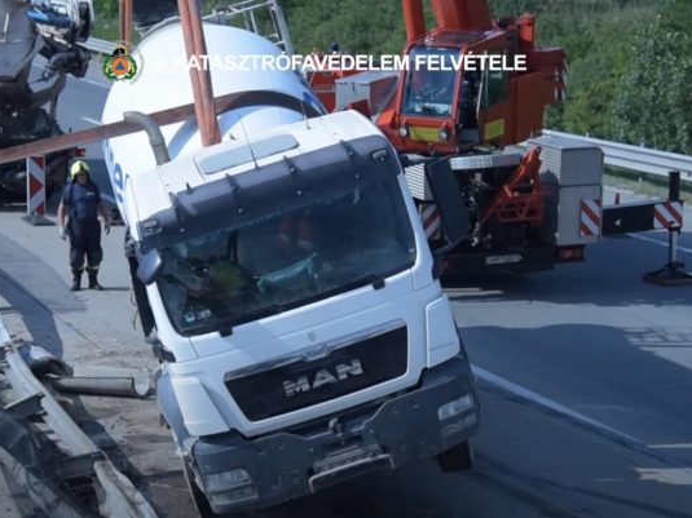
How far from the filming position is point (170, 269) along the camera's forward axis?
910cm

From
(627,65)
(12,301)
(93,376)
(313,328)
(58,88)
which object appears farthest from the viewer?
(627,65)

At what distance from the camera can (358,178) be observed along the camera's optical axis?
9218 millimetres

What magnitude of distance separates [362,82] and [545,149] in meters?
3.68

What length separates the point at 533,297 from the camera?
17.1 meters

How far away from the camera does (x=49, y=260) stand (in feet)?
62.3

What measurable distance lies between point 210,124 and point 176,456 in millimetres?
2693

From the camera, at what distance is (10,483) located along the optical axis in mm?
10335

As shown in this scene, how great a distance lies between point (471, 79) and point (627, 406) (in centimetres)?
707

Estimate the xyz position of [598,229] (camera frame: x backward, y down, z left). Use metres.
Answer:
(-17.13, -0.36, -3.05)

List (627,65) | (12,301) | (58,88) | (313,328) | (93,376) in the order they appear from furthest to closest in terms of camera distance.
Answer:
(627,65), (58,88), (12,301), (93,376), (313,328)

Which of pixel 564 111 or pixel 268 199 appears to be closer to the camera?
pixel 268 199

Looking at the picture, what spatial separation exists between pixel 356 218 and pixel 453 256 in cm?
763

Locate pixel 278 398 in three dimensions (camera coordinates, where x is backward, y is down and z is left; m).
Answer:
(-8.92, 0.89, 0.43)

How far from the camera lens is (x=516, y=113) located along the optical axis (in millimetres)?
19315

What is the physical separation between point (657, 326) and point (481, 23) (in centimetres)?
577

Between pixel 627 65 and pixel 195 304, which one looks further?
pixel 627 65

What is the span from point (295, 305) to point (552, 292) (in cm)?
882

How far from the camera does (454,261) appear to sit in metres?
16.9

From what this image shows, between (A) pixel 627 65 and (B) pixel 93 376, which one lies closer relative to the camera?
(B) pixel 93 376

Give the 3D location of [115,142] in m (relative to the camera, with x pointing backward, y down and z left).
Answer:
(-12.18, -1.01, 2.00)

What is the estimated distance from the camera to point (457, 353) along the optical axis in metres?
9.32

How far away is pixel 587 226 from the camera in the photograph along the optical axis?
17.1 metres
